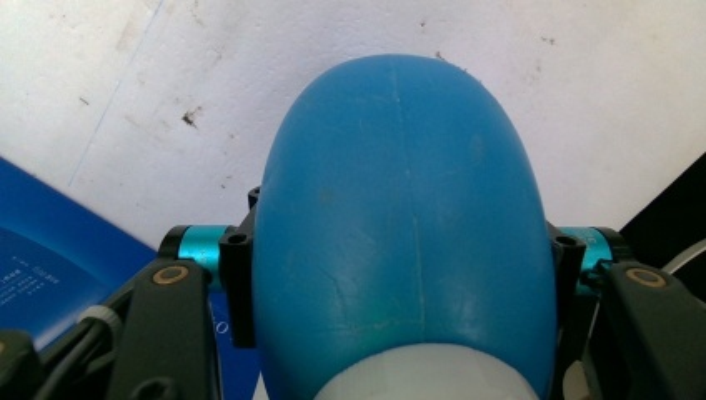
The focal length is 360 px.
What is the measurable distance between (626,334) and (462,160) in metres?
0.04

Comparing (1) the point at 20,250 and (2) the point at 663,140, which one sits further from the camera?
(2) the point at 663,140

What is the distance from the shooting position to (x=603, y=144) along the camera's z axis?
0.22 metres

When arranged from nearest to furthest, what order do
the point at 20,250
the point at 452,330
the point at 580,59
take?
the point at 452,330, the point at 20,250, the point at 580,59

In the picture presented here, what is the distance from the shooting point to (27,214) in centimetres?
19.3

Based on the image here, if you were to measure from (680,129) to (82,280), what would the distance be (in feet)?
1.13

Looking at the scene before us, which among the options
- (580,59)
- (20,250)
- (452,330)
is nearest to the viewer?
(452,330)

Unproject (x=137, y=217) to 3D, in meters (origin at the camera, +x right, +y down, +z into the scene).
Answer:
(-0.136, 0.011, 0.226)

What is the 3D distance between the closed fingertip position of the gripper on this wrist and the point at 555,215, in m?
0.17

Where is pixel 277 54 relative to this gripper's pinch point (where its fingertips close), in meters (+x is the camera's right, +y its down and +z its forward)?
(-0.051, -0.087, 0.083)

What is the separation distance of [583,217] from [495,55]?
0.12m

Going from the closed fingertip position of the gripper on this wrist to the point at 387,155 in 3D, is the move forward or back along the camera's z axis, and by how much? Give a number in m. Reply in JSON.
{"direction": "back", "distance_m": 0.041}

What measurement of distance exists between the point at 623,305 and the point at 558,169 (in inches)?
6.97

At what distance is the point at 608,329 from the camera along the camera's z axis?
0.07m

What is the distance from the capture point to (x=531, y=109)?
0.21 metres

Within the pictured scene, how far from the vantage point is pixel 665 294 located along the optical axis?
6.8 cm

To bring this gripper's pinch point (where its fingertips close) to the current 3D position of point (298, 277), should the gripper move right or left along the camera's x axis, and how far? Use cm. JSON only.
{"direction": "left", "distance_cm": 2.0}

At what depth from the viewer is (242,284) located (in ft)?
0.28

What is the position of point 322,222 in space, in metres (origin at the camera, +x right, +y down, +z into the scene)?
(-0.006, 0.004, 0.069)

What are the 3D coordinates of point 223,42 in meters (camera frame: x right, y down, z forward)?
(-0.070, -0.085, 0.194)

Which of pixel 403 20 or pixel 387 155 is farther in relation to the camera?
pixel 403 20

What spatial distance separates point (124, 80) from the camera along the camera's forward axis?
0.20 metres

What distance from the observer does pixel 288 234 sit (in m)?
0.07

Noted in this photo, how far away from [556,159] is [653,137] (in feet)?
0.19

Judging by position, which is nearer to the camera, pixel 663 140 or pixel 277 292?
pixel 277 292

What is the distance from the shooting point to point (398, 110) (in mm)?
77

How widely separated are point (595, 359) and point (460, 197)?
0.05 metres
